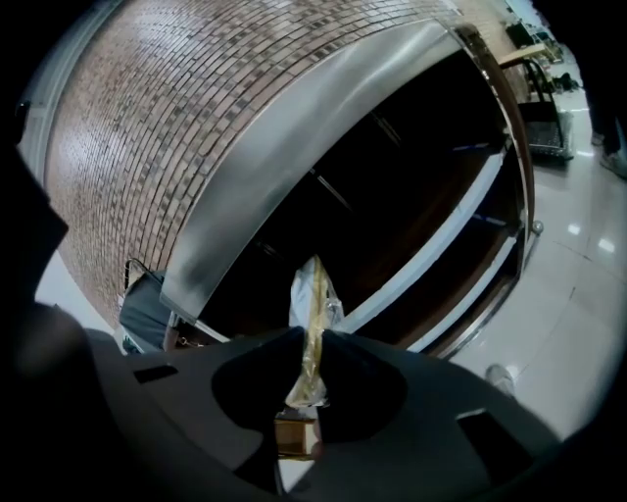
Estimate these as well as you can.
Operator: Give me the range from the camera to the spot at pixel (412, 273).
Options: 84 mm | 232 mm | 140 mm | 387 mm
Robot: 232 mm
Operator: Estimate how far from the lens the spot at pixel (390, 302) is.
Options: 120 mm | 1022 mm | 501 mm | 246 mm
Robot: 246 mm
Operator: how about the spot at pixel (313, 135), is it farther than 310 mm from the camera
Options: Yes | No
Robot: No
